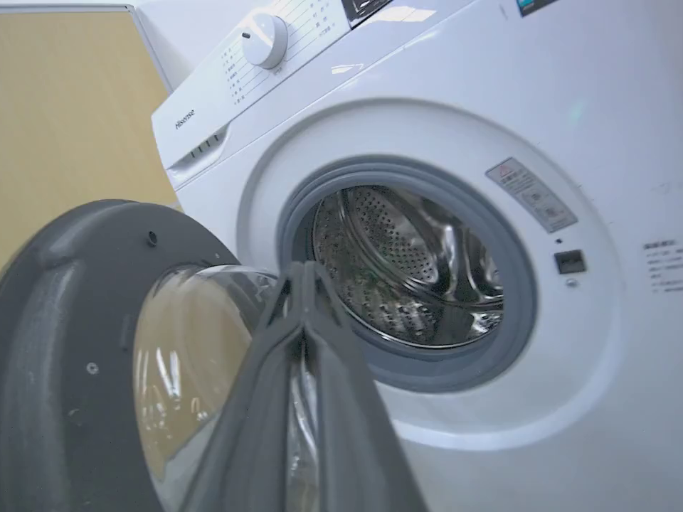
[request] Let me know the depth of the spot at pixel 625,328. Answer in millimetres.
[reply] about 340 mm
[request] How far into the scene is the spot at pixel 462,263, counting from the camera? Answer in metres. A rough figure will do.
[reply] about 0.81 m
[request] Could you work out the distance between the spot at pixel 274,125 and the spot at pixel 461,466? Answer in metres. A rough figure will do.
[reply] about 0.54 m
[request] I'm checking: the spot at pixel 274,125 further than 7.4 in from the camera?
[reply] yes
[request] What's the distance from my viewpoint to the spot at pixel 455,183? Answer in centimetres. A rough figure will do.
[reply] about 37 cm
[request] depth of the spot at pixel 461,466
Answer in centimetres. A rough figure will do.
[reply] about 53 cm
